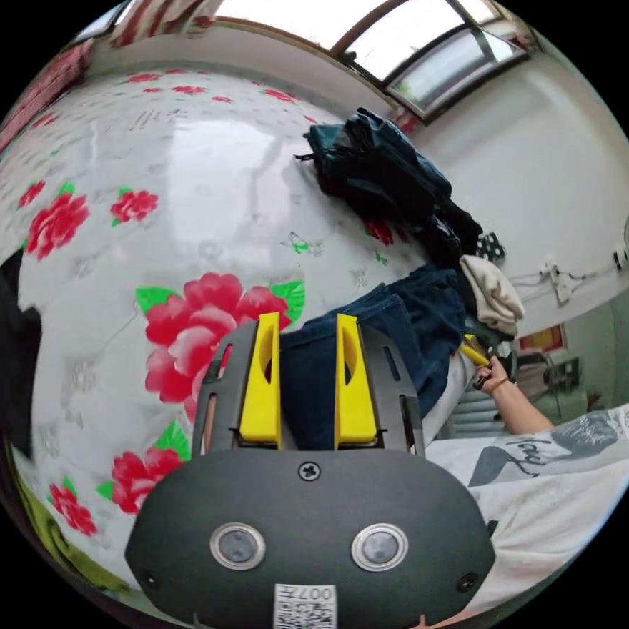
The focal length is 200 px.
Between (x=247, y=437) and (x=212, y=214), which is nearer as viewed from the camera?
(x=247, y=437)

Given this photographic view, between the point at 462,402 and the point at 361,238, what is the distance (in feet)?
5.005

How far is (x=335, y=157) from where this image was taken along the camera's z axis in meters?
0.359

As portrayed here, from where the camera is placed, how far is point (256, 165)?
0.357 meters

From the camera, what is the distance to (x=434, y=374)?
0.350 m

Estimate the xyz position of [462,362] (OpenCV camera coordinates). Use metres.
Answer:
(0.483, 0.155, 0.543)

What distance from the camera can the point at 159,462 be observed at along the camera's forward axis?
0.435 ft

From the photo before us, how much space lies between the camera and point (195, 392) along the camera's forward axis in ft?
0.589

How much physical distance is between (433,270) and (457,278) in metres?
0.196

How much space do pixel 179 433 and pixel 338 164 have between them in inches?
21.23

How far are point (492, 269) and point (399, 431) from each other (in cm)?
80.1

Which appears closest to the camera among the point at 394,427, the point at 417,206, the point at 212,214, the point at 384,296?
the point at 394,427

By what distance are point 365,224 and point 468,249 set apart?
0.528 m

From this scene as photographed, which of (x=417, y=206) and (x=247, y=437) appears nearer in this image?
(x=247, y=437)

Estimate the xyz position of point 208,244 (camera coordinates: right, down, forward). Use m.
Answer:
(-0.145, -0.096, 0.244)

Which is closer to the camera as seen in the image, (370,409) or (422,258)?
(370,409)

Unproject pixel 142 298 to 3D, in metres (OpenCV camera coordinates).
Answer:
(-0.196, -0.018, 0.179)

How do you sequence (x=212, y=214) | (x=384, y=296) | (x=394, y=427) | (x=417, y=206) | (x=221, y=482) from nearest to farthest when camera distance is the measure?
1. (x=221, y=482)
2. (x=394, y=427)
3. (x=212, y=214)
4. (x=384, y=296)
5. (x=417, y=206)

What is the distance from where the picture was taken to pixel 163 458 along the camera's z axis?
0.136 meters

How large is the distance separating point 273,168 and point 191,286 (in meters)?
0.345

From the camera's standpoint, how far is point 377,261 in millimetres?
447

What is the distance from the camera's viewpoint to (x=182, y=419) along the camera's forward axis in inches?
6.42

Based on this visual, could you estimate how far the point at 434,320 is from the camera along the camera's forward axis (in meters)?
0.415
